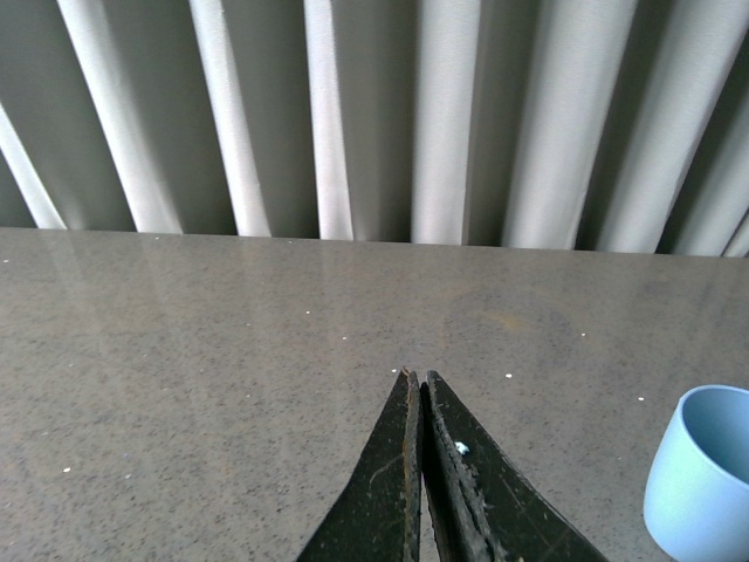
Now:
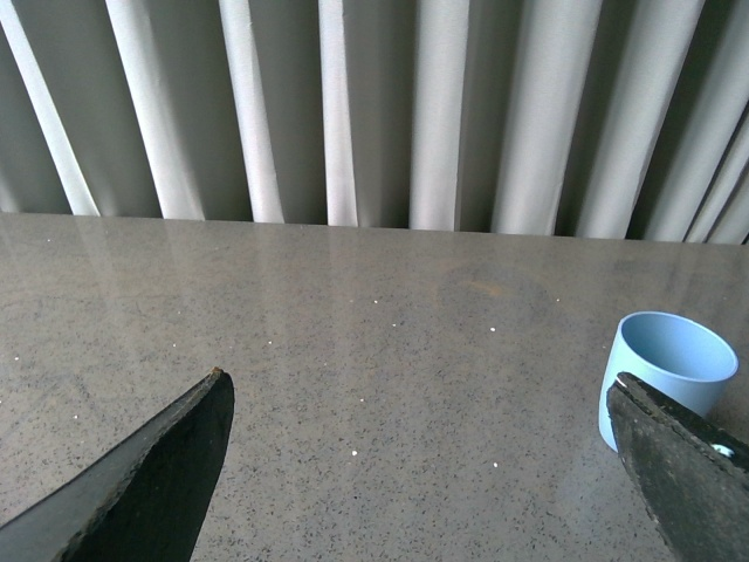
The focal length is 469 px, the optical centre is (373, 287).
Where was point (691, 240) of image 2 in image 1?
[730, 254]
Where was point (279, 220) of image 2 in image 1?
[265, 234]
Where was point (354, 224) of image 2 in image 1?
[348, 237]
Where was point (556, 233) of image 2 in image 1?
[577, 247]
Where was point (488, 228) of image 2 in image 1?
[500, 240]
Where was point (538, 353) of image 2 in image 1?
[564, 407]
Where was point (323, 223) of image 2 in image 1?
[314, 236]
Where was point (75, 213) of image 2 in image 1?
[39, 226]
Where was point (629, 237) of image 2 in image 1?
[659, 250]
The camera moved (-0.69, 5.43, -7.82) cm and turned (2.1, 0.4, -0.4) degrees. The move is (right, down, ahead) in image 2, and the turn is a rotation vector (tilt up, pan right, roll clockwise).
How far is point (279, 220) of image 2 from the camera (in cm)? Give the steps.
In image 1: (265, 234)
Lens distortion: small
Without the rotation = (265, 234) rotated by (-2.1, -0.4, 0.4) degrees = (262, 251)
Parallax in y = 251 − 220 = 31 px
Pixels from centre = 251 − 287 = -36 px
Depth = (focal length × move down − pixels from centre × move ahead) / parallax = (469 × 5.43 − (-36) × (-7.82)) / 31 = (2546.67 − 281.52) / 31 = 2265.15 / 31 = 73.1 cm
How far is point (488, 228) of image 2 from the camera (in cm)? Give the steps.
In image 1: (500, 240)
Lens distortion: small
Without the rotation = (500, 240) rotated by (-2.1, -0.4, 0.4) degrees = (496, 258)
Parallax in y = 258 − 228 = 30 px
Pixels from centre = 258 − 287 = -29 px
Depth = (focal length × move down − pixels from centre × move ahead) / parallax = (469 × 5.43 − (-29) × (-7.82)) / 30 = (2546.67 − 226.78) / 30 = 2319.89 / 30 = 77.3 cm
